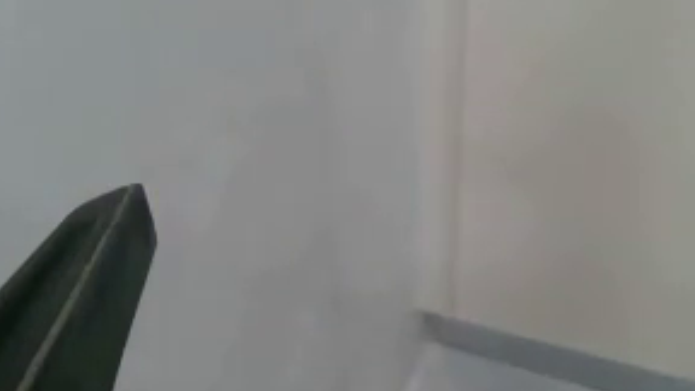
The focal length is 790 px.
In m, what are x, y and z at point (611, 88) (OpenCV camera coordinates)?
(0.220, -0.090, 0.635)

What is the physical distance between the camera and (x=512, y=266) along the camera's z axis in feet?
2.541

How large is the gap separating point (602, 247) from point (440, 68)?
0.753 feet

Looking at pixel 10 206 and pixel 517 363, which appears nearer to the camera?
pixel 10 206

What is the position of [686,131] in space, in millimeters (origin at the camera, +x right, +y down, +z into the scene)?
(283, -54, 630)

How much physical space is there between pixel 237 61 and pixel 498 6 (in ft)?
0.910

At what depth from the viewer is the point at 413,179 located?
2.429ft

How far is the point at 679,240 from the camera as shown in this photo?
68.7 cm

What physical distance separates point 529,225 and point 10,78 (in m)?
0.536

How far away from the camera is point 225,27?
0.431 metres

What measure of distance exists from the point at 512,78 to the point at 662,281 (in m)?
0.248

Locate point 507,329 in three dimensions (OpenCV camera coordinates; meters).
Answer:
(0.175, 0.145, 0.824)

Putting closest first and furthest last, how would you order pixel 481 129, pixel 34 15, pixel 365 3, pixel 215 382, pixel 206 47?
pixel 34 15, pixel 206 47, pixel 215 382, pixel 365 3, pixel 481 129

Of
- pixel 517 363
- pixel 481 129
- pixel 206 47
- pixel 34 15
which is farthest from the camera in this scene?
pixel 517 363

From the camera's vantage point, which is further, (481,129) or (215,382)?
(481,129)

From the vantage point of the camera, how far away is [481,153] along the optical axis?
0.718 metres

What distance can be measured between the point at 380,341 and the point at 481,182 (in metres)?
0.186

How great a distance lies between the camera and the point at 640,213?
0.687 metres

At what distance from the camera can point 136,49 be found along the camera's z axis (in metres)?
0.371

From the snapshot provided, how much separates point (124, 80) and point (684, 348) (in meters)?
0.622

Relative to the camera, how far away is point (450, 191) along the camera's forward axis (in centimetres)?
75.5

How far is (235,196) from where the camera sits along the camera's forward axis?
46.9cm

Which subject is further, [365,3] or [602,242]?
[602,242]
